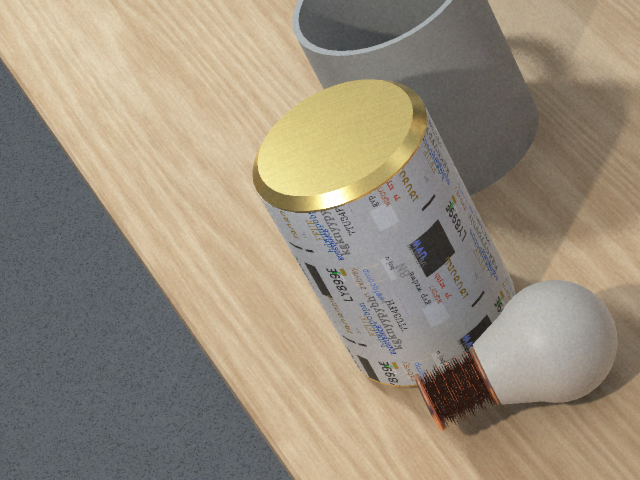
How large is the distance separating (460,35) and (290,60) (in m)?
0.187

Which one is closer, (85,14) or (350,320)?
(350,320)

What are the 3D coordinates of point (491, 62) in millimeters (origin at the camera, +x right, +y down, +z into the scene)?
(74, -76, 1082)

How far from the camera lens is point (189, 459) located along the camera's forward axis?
202.7 cm

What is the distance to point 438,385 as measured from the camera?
97.4 cm

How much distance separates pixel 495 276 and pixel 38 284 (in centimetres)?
130.4

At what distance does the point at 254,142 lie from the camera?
1198 mm

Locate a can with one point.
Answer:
(382, 228)

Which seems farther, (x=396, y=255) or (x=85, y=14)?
(x=85, y=14)

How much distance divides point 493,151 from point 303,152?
138 mm

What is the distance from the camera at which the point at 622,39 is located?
1141 mm

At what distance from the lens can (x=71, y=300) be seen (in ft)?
7.361

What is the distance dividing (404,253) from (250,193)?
204 mm

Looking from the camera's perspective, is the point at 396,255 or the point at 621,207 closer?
the point at 396,255

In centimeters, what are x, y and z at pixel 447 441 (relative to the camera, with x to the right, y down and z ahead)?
(5.1, 8.0, 99.9)

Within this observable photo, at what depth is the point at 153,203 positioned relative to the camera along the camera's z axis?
47.07 inches

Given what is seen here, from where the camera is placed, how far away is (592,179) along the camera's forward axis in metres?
1.079

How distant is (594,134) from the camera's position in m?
1.100
